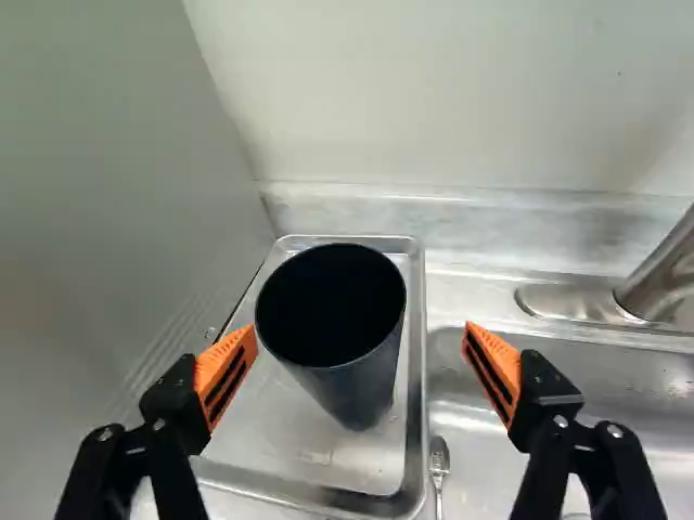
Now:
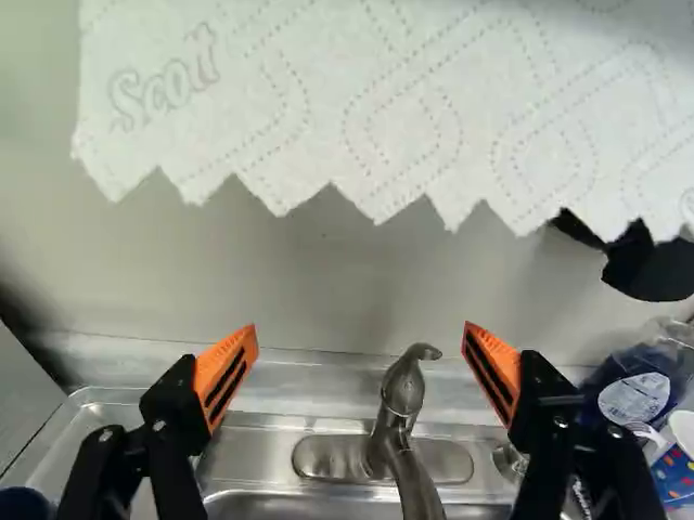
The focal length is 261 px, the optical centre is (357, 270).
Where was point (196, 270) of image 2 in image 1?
[434, 64]
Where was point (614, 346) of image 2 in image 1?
out of view
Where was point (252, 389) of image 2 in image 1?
[451, 239]
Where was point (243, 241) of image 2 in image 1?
out of view
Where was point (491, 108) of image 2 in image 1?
out of view
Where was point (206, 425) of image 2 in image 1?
on the gripper
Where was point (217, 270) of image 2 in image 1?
[461, 60]
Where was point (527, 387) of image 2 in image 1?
on the gripper
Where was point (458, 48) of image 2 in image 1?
out of view
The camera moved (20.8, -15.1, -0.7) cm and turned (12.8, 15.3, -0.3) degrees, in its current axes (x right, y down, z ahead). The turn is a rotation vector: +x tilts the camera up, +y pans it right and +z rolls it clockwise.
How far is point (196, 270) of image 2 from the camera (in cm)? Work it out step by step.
In image 1: (434, 64)
Lens distortion: small
Corrected for the turn = (434, 64) rotated by (-12.8, -15.3, 0.3) degrees = (358, 151)
Parallax in x = 358 − 196 = 162 px
Pixels from centre = 358 − 357 = 1 px
Depth = (focal length × move right − pixels from centre × move ahead) ÷ parallax = (261 × 20.8 − 1 × (-0.7)) ÷ 162 = (5428.8 − (-0.7)) ÷ 162 = 5429.5 ÷ 162 = 33.5 cm
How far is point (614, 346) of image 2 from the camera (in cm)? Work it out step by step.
In image 1: out of view, so can't triangulate
Depth ≈ 41.1 cm
